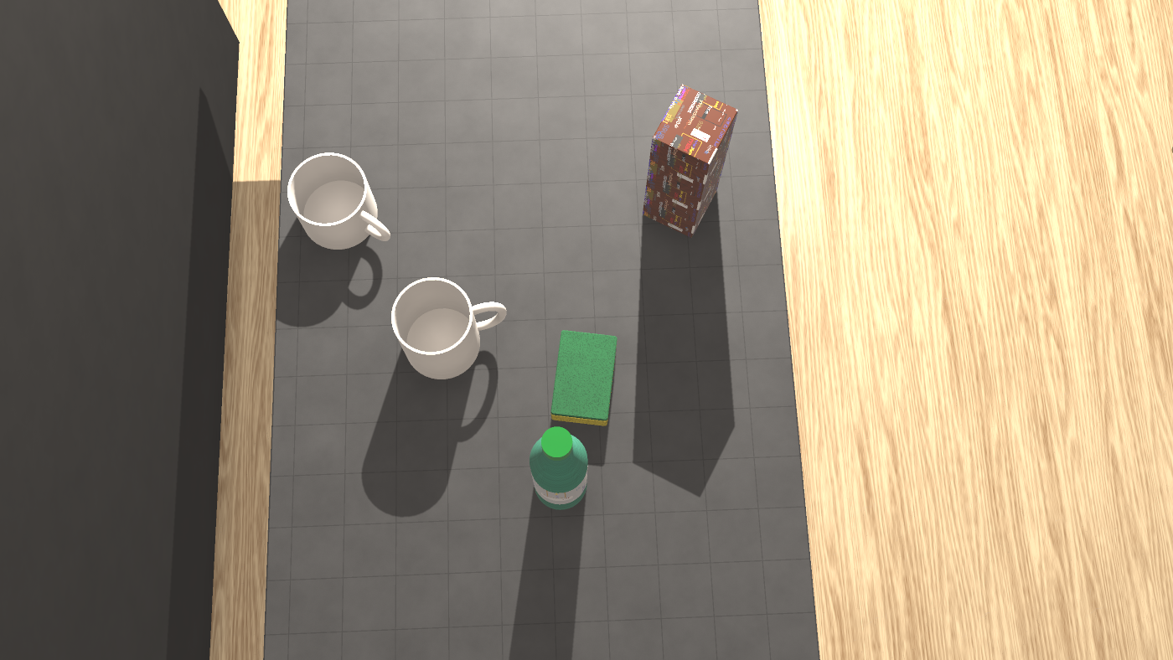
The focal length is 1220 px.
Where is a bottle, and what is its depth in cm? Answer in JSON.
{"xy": [559, 469], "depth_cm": 120.9}
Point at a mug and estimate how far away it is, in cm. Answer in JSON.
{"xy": [333, 200], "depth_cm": 147.8}
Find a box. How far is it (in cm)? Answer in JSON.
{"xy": [687, 159], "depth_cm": 128.3}
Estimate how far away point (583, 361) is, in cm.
139.0
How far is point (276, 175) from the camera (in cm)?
219.7
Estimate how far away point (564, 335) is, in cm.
139.9
